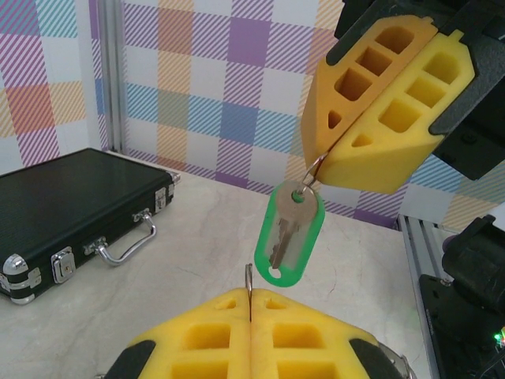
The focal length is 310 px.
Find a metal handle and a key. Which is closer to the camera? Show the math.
Metal handle: pixel (146, 217), depth: about 49.1 cm
Key: pixel (295, 215), depth: about 11.0 cm
Comparison: 11.0 < 49.1
Answer: key
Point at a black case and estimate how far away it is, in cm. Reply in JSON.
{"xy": [69, 201], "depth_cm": 42.9}
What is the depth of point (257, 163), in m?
0.752
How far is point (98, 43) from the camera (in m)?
0.725
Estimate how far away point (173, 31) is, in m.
0.696
